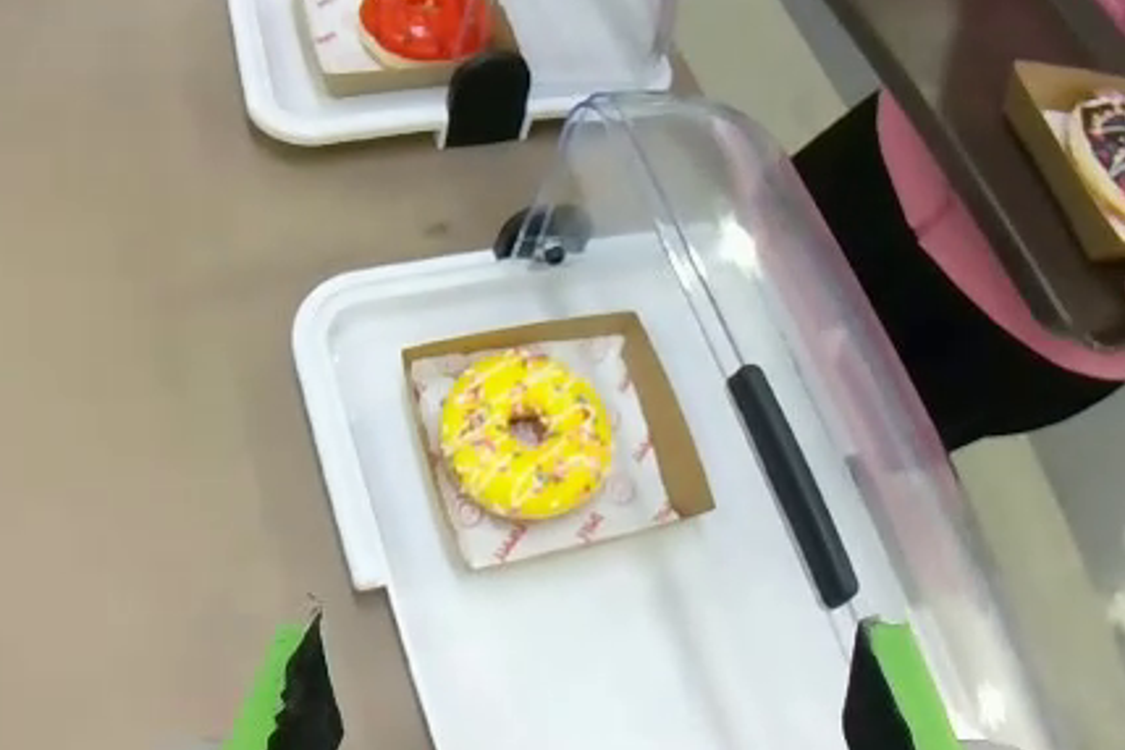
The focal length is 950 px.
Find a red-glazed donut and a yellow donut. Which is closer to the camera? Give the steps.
Red-glazed donut: at (420, 14), depth ≈ 63.1 cm
Yellow donut: at (512, 478), depth ≈ 48.3 cm
Comparison: 48.3 < 63.1
Closer to the camera: yellow donut
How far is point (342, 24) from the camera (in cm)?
63.9
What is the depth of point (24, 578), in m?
0.428
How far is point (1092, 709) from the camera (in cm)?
157.9
